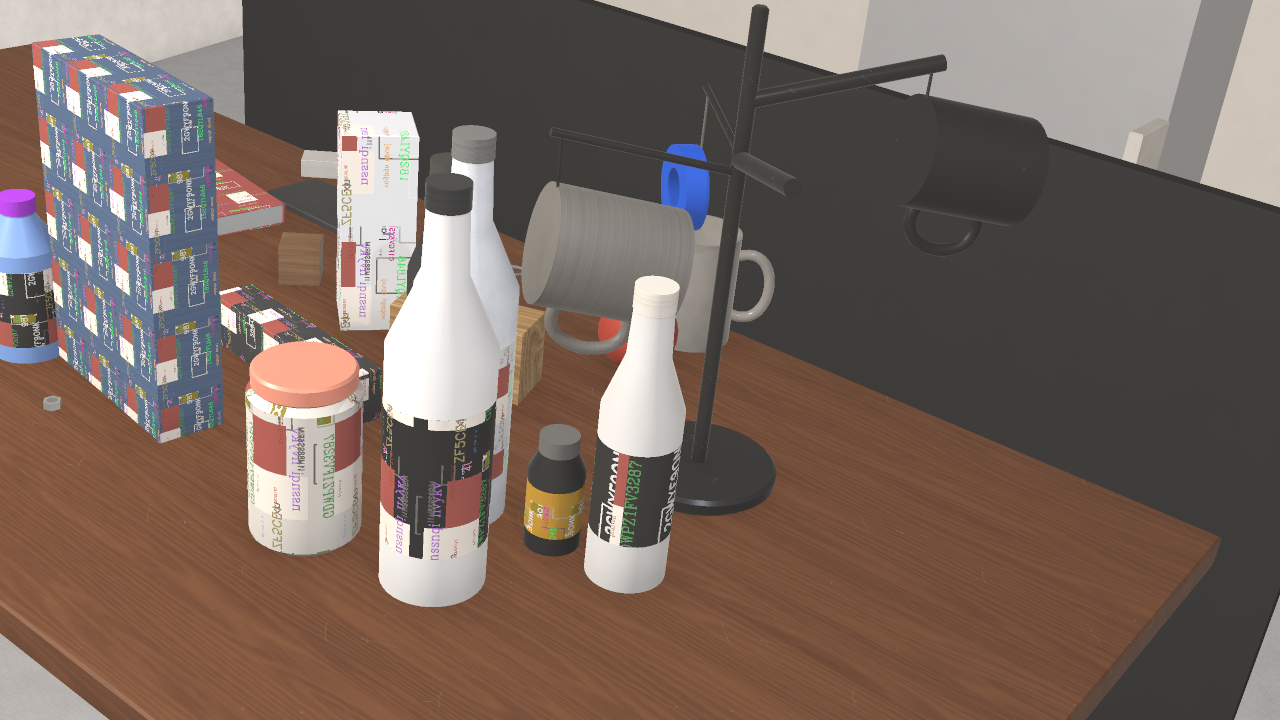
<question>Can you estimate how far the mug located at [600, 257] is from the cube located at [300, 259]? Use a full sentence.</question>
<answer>The segment joining the cube located at [300, 259] and the mug located at [600, 257] has a length of 494 millimetres.</answer>
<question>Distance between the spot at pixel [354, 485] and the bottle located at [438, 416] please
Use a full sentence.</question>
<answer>The estimated distance from the bottle located at [438, 416] to the spot at pixel [354, 485] is 138 millimetres.</answer>
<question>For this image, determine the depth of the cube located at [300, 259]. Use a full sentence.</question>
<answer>The depth at the cube located at [300, 259] is 1454 millimetres.</answer>
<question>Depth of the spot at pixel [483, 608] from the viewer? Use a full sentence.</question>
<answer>The spot at pixel [483, 608] has a depth from the camera of 1044 millimetres.</answer>
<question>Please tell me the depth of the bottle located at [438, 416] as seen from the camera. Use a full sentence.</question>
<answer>The picture puts the bottle located at [438, 416] at a depth of 969 millimetres.</answer>
